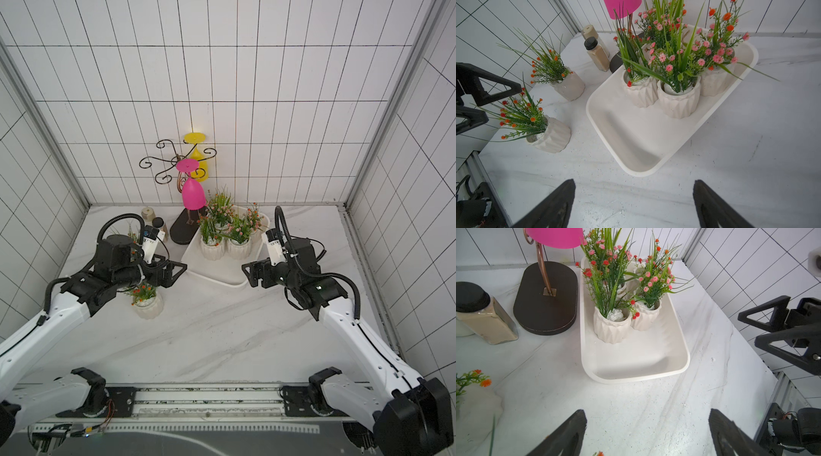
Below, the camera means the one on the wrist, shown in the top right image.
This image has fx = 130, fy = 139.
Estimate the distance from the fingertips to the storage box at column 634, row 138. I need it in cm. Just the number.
23.7
